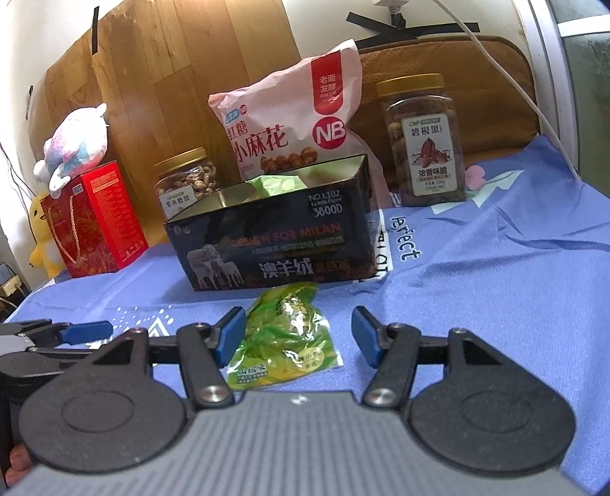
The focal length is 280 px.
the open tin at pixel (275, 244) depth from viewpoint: 0.243 m
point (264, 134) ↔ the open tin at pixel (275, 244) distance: 0.195 m
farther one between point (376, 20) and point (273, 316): Point (376, 20)
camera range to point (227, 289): 0.286 m
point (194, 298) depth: 0.287 m
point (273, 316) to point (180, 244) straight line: 0.141 m
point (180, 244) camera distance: 0.278 m
